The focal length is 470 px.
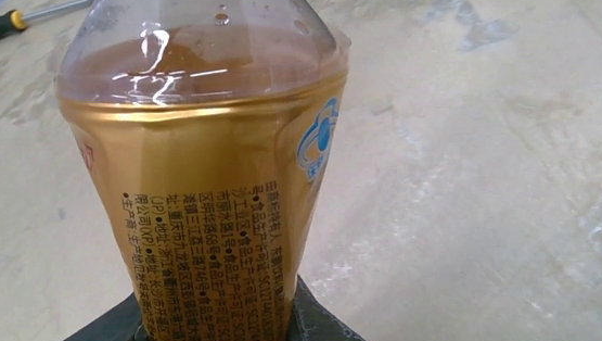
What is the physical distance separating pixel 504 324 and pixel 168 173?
0.191 metres

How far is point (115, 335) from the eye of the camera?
83mm

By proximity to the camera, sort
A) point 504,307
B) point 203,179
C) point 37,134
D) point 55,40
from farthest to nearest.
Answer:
point 55,40
point 37,134
point 504,307
point 203,179

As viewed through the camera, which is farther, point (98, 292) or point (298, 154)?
point (98, 292)

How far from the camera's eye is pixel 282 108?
0.244 ft

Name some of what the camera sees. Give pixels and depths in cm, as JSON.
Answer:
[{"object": "amber bottle", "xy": [207, 149], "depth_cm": 7.3}]

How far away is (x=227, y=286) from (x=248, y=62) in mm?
39

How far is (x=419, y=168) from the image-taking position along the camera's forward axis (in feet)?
0.866

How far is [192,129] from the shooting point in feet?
0.233

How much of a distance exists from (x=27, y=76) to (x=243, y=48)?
424mm

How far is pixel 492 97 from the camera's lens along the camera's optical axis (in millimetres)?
275

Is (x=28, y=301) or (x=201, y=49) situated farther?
(x=28, y=301)

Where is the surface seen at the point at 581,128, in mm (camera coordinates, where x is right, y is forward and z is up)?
(142, 252, 21)

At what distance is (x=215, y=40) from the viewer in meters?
0.076

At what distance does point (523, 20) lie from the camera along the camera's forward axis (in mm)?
298

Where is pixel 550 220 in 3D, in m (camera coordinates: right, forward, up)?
(0.117, 0.232, -0.024)

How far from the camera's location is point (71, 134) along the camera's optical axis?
1.167 feet

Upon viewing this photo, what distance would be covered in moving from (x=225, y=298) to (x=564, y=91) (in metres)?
0.247
